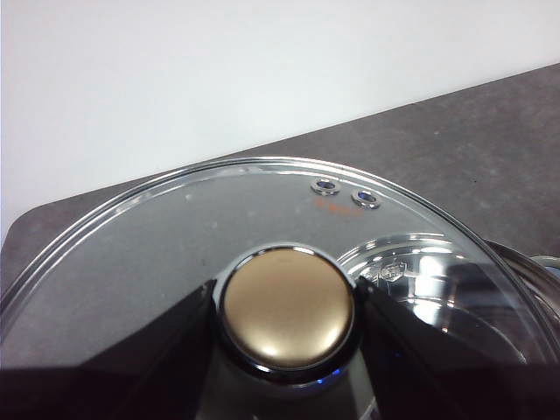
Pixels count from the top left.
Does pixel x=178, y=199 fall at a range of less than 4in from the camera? nope
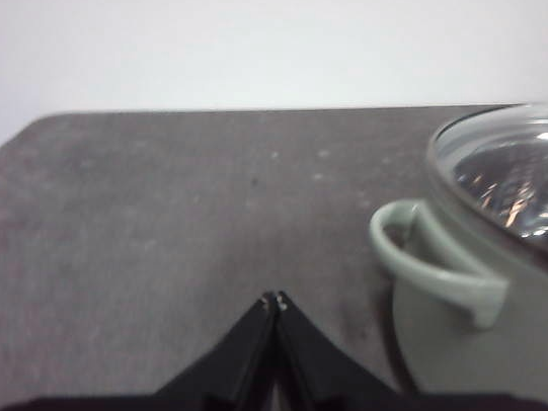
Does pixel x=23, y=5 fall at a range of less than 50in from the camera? yep
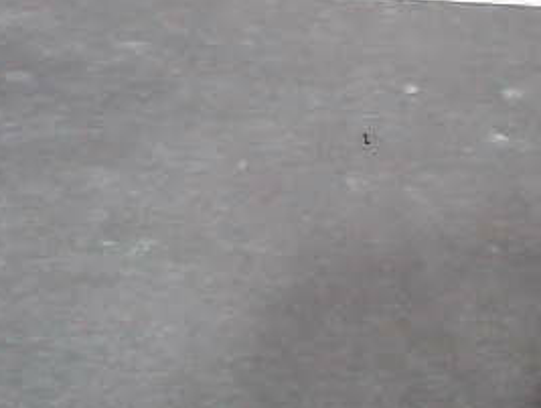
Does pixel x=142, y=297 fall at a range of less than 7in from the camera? nope
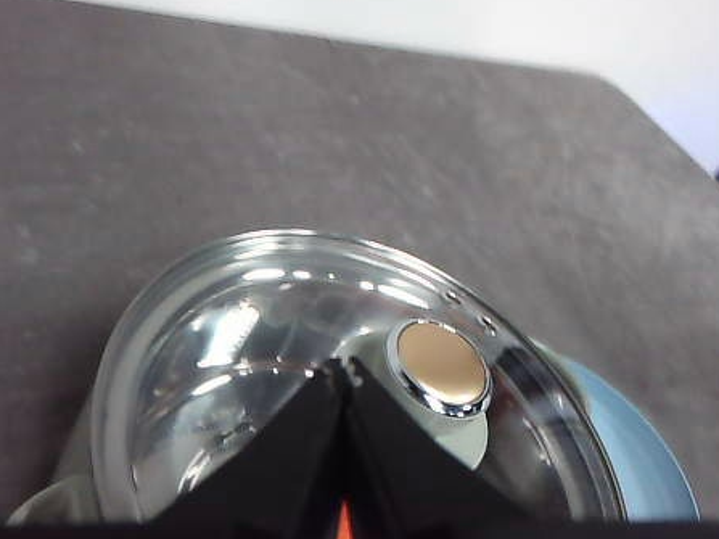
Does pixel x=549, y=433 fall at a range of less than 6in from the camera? nope
